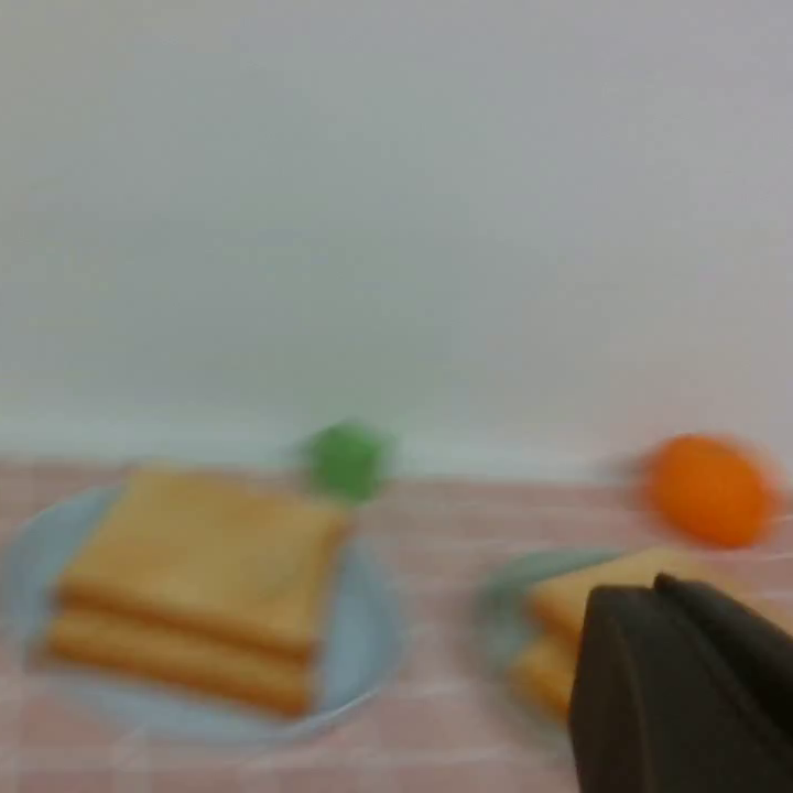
**camera to the plate seen at x=362, y=651 distance pls
A rough figure will do.**
0.45 m

**I'd like to know the width of the toast seen at x=206, y=560. A rough figure will do.**
0.10 m

